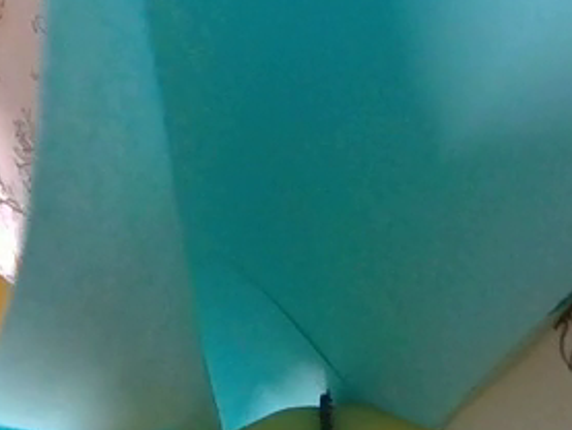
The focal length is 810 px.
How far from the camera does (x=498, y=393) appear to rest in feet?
0.24

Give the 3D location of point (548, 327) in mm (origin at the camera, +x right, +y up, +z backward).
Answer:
(22, -9, -66)

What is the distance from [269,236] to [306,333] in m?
0.01

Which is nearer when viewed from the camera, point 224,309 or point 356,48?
point 356,48

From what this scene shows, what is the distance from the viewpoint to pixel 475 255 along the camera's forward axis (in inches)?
2.66

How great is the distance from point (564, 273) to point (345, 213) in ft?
0.07

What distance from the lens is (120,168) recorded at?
0.07 m

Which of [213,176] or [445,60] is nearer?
[445,60]

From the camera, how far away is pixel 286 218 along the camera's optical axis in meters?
0.08

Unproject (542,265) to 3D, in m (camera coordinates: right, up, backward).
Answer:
(0.020, -0.004, -0.063)

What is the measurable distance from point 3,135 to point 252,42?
0.10 meters

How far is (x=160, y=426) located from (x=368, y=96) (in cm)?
3.8

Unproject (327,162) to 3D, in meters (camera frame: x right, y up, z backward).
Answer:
(0.004, 0.005, -0.076)

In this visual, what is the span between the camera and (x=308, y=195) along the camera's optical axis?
0.08m

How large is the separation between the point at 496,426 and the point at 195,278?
3.4 cm

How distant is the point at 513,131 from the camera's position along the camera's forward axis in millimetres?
59

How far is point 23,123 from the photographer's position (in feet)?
0.49

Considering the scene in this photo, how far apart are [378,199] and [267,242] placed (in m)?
0.02

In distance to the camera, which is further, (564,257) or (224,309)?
(224,309)

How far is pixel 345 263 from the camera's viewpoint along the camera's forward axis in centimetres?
8.0

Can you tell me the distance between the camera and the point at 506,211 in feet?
0.21
